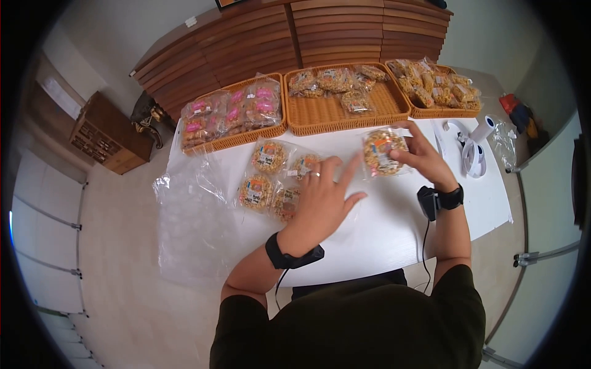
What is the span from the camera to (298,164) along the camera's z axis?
1.455 feet

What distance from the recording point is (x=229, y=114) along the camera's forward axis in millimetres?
492

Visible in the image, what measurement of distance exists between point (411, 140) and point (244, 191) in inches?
14.15

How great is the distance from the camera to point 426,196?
0.902 ft

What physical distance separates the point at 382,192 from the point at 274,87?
424mm

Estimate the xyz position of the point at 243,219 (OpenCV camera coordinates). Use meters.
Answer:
(-0.130, 0.089, 0.439)

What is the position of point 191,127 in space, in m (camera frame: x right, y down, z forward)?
(-0.323, -0.168, 0.495)

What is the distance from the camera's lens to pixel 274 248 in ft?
0.93

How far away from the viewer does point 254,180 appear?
42.3cm

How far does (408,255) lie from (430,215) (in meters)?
0.12

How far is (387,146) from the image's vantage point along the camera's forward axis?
294 mm

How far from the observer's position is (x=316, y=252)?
306 millimetres

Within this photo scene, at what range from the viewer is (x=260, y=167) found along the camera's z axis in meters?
0.43

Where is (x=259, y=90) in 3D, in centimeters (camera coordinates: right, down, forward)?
(-10.9, -26.7, 49.6)

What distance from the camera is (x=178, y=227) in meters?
0.45

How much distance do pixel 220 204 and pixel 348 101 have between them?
1.443ft

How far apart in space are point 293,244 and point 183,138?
463 mm

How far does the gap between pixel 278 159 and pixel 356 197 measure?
207 mm
